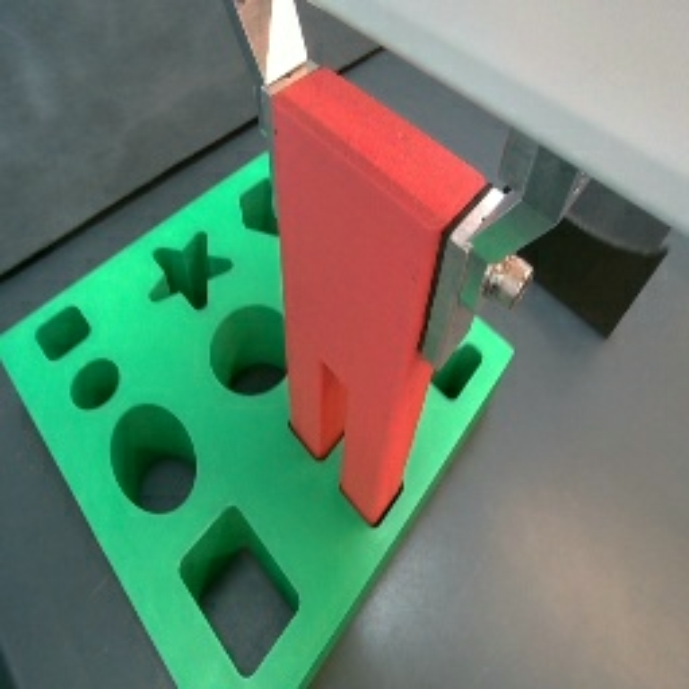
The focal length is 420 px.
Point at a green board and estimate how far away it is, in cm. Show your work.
Location: (143, 361)
Opposite edges: (58, 296), (392, 551)
Span in the image = sqrt((392 - 58)**2 + (551 - 296)**2) = 420 px
Real span ~ 23.9 cm
Depth = focal length * real span / span in the image = 420 * 23.9 / 420 = 23.9 cm
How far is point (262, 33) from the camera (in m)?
0.127
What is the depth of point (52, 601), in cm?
23.4
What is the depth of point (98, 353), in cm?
25.3
